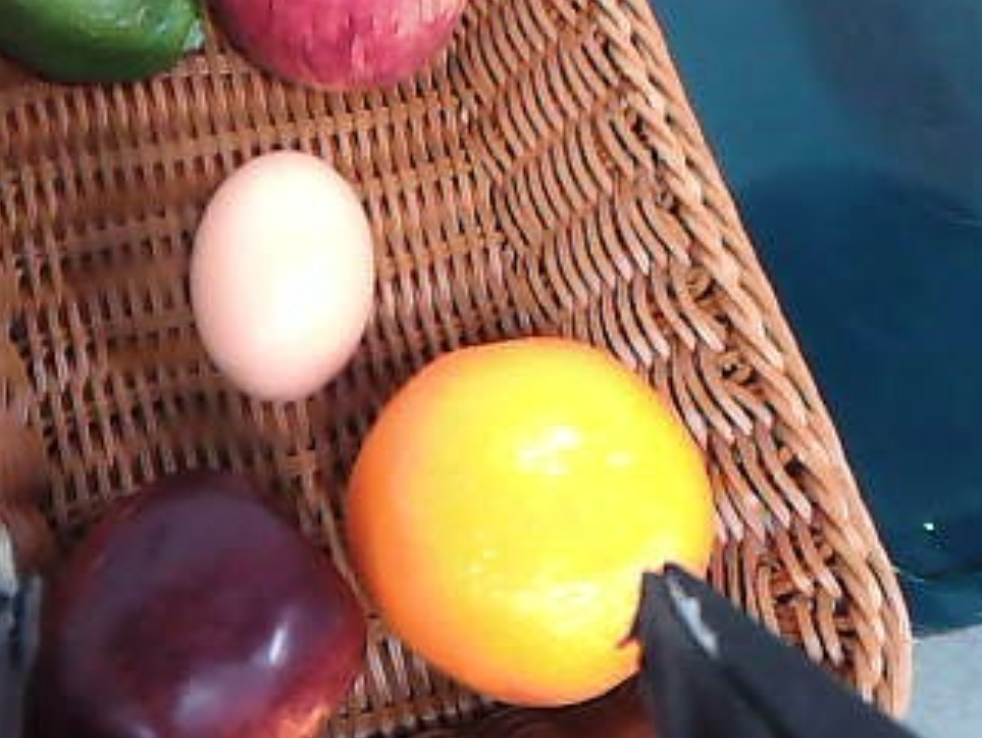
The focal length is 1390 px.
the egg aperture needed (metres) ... 0.04
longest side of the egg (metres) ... 0.06
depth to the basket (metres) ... 0.35
